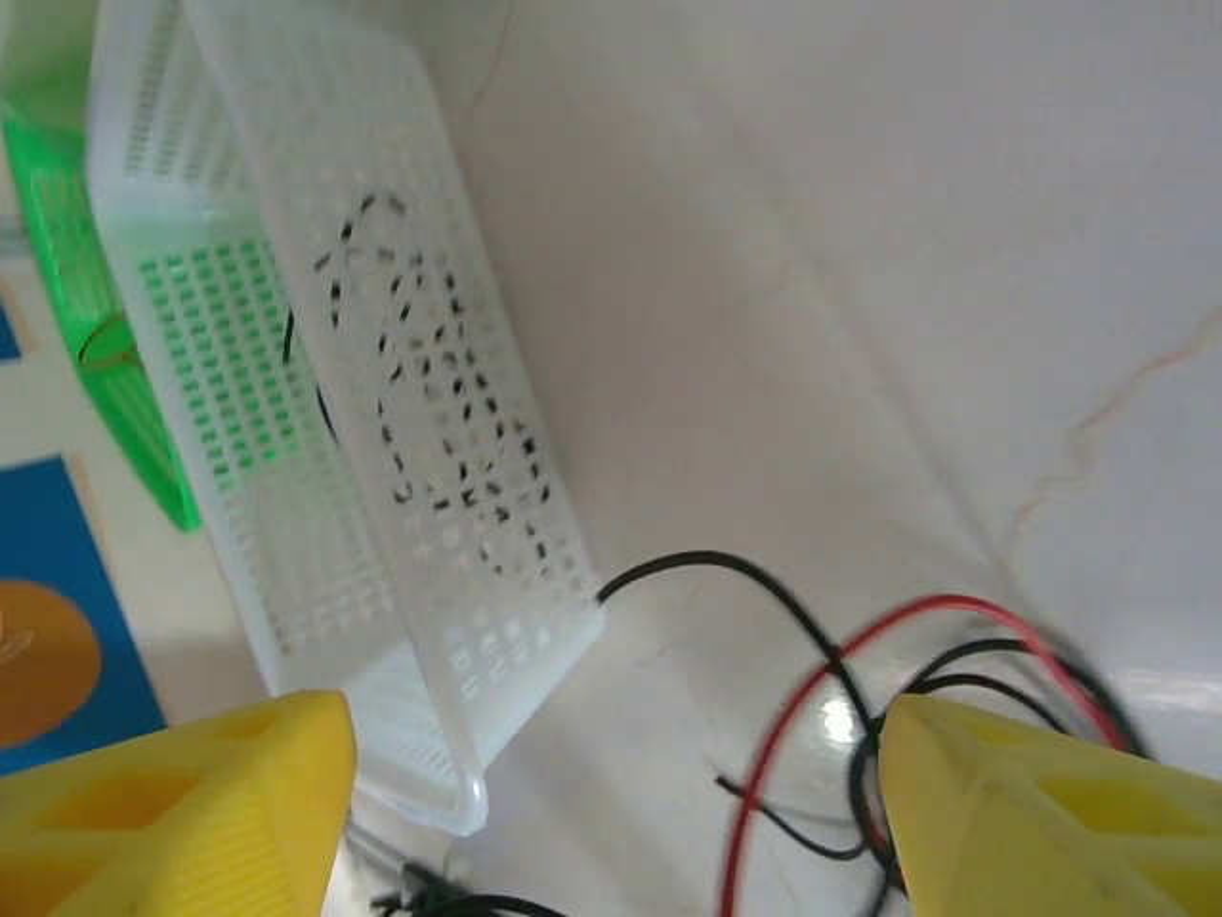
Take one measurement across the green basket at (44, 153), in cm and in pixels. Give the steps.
Physical size: about 31.2 cm
Opposite edges: (37, 122), (149, 492)
Size in pixels = sqrt((149 - 37)^2 + (492 - 122)^2) = 387 px
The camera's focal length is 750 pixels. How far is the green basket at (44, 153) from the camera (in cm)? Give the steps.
Depth = focal length * physical size / size in pixels = 750 * 31.2 / 387 = 60.5 cm
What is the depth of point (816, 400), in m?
0.230
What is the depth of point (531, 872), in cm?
50.8
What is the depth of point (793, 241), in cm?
22.0
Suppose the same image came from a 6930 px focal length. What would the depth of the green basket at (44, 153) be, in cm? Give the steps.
Depth = focal length * physical size / size in pixels = 6930 * 31.2 / 387 = 558.7 cm
